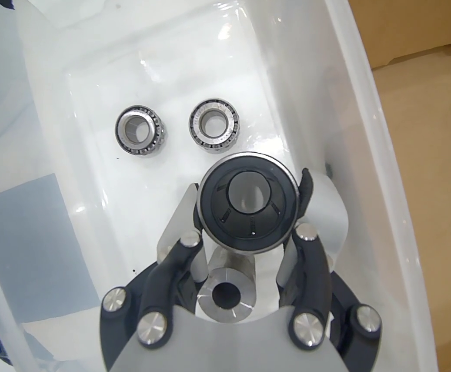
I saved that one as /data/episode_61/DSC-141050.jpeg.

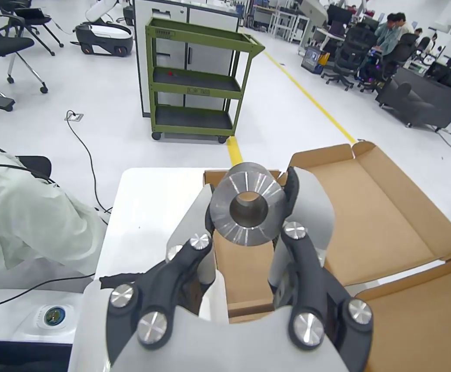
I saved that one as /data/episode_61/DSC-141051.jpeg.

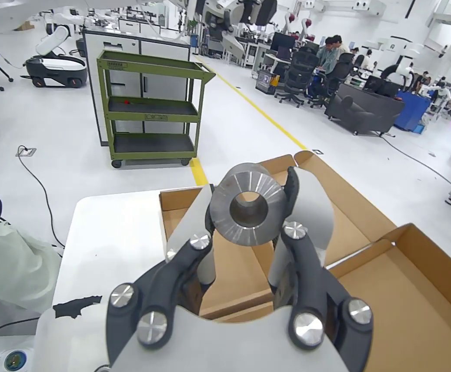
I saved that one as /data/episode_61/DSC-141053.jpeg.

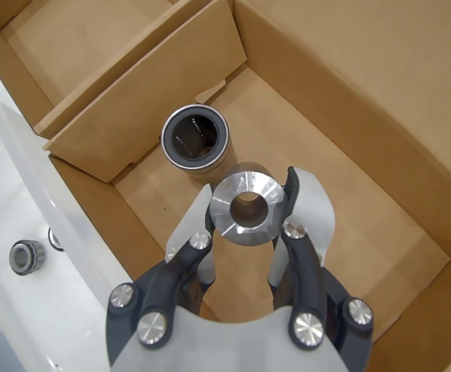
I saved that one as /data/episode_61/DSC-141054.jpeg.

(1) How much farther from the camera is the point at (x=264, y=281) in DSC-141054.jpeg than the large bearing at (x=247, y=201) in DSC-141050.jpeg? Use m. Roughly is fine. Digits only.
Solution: 0.09
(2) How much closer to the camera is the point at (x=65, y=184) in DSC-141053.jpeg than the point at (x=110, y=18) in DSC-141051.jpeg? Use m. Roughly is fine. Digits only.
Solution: 1.35
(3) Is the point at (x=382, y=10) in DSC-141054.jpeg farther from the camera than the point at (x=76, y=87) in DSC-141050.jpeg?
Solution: No
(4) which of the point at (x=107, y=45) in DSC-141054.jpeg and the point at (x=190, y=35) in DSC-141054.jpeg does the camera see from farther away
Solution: point at (x=107, y=45) in DSC-141054.jpeg
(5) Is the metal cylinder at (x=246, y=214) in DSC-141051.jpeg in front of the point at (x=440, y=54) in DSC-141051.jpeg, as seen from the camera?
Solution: Yes
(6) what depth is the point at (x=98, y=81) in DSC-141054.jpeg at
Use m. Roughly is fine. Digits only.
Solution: 0.18
